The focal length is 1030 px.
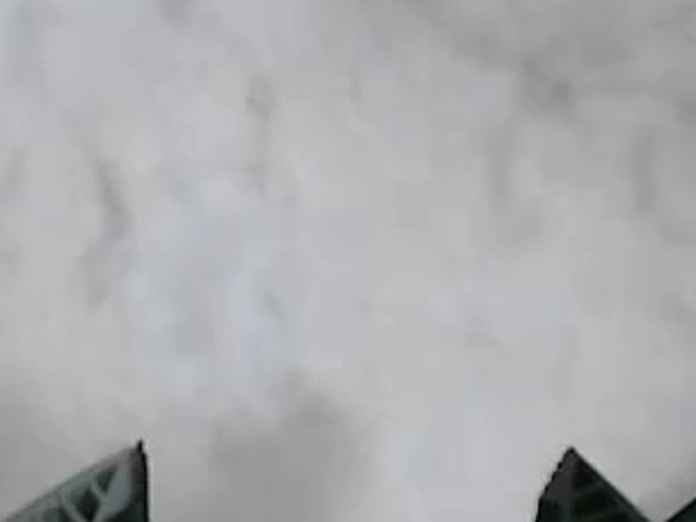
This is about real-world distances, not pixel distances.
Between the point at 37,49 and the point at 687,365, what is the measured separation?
0.412 feet

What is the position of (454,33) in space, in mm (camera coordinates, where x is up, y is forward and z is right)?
(39, 182, 18)

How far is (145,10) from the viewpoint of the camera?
7.48 inches

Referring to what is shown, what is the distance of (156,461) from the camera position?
0.17 metres

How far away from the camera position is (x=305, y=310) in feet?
0.57

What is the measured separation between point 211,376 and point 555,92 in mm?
74

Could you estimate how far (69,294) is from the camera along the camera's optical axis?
0.589 feet

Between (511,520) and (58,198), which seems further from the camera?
(58,198)

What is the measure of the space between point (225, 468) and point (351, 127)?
0.06 m

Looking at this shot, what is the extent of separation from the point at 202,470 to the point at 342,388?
0.089 feet

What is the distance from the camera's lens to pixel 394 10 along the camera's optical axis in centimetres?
18.4

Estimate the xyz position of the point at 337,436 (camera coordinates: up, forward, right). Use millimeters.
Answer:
(-29, 169, -2)

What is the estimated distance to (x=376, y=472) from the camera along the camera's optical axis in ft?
0.55

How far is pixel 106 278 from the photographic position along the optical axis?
179mm

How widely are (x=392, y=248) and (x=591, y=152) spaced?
3.5 centimetres

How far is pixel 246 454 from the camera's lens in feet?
0.56

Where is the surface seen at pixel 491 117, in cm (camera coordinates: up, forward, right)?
(2.4, 17.8, 2.3)

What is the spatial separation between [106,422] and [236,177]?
4.8 centimetres

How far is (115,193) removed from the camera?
18.3 centimetres
